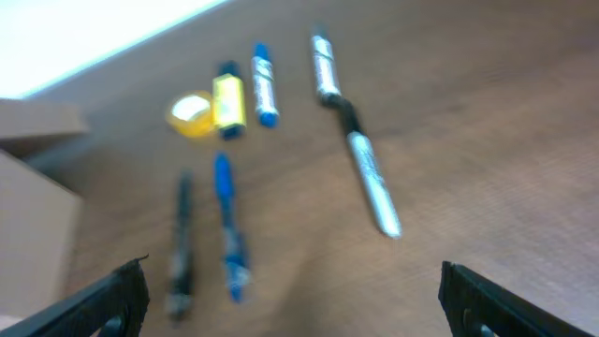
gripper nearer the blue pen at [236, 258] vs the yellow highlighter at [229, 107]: The blue pen.
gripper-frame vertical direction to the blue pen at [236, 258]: Down.
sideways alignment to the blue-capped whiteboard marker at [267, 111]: Left by 1.2 inches.
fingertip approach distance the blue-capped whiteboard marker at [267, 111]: 8.7 inches.
